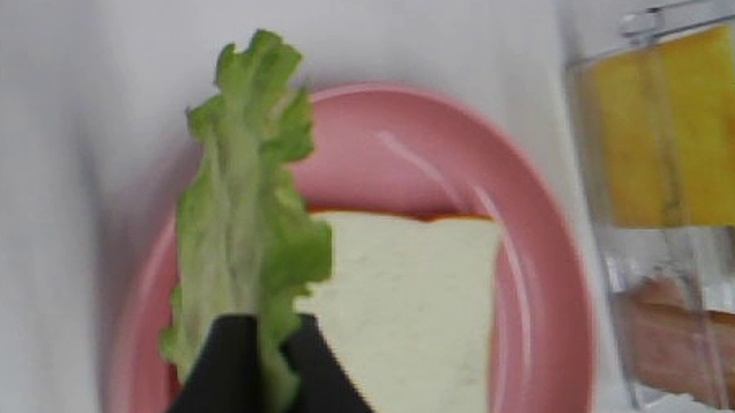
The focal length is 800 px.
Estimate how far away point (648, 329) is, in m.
0.382
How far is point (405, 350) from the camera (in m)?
0.304
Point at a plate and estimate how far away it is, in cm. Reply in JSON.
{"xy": [400, 148], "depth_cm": 32.7}
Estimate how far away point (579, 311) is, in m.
0.342
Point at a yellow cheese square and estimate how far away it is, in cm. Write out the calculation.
Position in the image: (669, 98)
Opposite edges: (655, 48), (691, 223)
Span in the image = √((691 - 655)² + (223 - 48)²) = 179 px
Physical span ≈ 7.7 cm
Depth = focal length × physical span / span in the image = 800 × 7.7 / 179 = 34.4 cm
